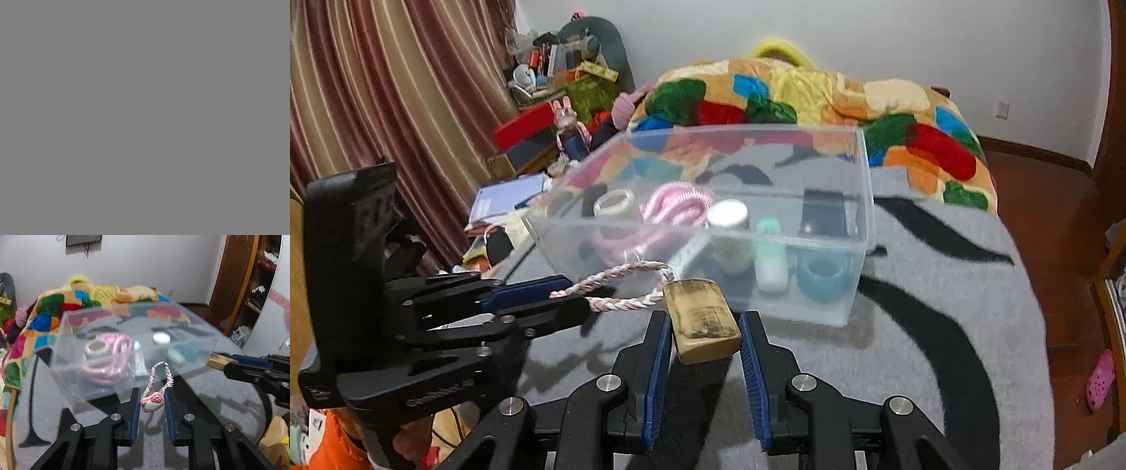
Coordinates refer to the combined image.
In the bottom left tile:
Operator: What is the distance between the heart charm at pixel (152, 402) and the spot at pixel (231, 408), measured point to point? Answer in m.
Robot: 0.147 meters
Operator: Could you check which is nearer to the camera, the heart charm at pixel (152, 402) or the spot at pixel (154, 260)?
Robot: The heart charm at pixel (152, 402)
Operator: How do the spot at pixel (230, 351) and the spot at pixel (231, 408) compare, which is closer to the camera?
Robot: The spot at pixel (231, 408)
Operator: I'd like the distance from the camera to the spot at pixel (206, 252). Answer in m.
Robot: 1.562 meters
